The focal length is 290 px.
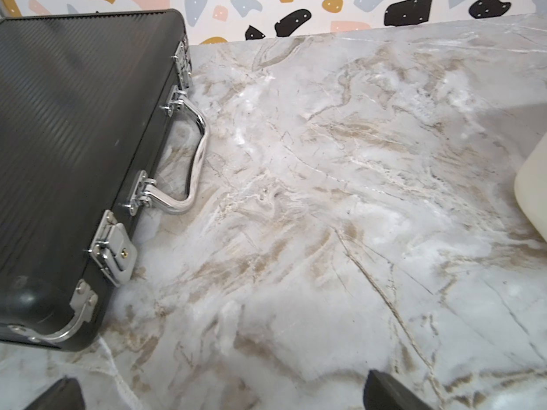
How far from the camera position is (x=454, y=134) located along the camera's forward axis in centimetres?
28.4

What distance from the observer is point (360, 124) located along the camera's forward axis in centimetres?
29.2

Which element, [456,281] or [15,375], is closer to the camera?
[15,375]

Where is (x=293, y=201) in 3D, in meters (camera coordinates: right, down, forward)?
(0.014, -0.002, 0.231)

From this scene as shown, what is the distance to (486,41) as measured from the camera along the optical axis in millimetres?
394

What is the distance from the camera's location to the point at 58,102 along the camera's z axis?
19.6 centimetres

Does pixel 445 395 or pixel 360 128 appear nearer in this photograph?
pixel 445 395

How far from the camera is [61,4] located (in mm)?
366

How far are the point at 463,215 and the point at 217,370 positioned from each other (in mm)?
192

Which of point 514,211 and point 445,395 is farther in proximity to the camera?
point 514,211

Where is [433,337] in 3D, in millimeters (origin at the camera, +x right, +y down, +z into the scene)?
(85, 68, 174)

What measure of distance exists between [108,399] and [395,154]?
26.2cm

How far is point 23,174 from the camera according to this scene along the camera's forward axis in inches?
6.02

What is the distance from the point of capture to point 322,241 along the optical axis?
21.0 centimetres

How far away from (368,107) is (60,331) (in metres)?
0.300

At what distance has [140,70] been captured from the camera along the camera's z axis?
225 mm

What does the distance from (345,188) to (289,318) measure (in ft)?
0.360

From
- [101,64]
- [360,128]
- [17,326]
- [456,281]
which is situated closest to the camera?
[17,326]

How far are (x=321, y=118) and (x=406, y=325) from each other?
0.187m

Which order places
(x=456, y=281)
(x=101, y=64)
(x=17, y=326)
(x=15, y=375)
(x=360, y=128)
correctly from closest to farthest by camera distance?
(x=17, y=326) → (x=15, y=375) → (x=456, y=281) → (x=101, y=64) → (x=360, y=128)

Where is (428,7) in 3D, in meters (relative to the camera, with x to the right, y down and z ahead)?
(0.187, -0.228, 0.420)

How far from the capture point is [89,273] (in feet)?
0.466

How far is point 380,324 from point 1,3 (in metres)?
0.557
